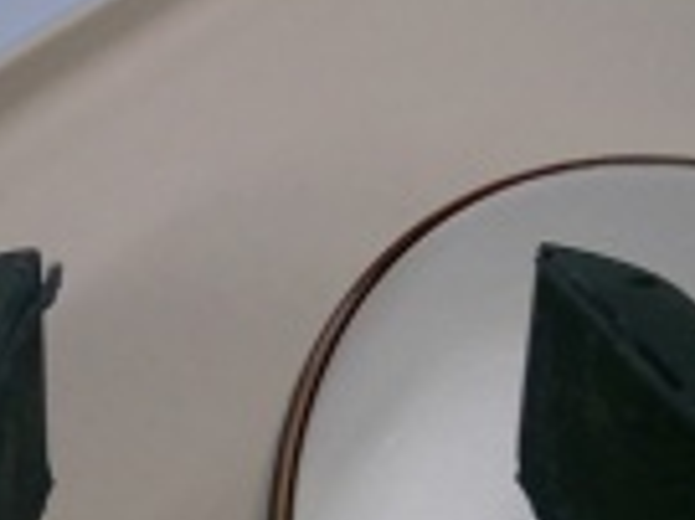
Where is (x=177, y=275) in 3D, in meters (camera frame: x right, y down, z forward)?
(-0.030, 0.003, 0.194)

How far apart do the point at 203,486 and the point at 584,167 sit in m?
0.076

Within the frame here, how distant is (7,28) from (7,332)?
0.145 m

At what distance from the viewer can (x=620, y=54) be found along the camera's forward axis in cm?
26.2

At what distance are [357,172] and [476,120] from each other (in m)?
0.032

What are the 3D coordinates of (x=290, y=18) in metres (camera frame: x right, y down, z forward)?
(-0.013, -0.051, 0.238)

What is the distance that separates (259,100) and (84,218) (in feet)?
0.154

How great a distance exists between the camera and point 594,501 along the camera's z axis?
0.093m

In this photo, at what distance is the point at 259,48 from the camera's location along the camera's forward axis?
23.1 centimetres

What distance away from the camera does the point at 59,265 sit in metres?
0.188

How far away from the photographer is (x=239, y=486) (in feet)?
0.578

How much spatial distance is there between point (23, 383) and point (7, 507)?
0.034ft

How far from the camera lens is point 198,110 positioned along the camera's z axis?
21.6 centimetres

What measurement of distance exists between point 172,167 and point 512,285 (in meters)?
0.080

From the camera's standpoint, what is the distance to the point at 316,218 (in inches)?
8.29

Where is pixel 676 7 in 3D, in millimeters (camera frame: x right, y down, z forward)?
(75, -59, 277)

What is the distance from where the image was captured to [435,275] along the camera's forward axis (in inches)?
5.37

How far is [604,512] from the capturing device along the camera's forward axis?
0.092 meters
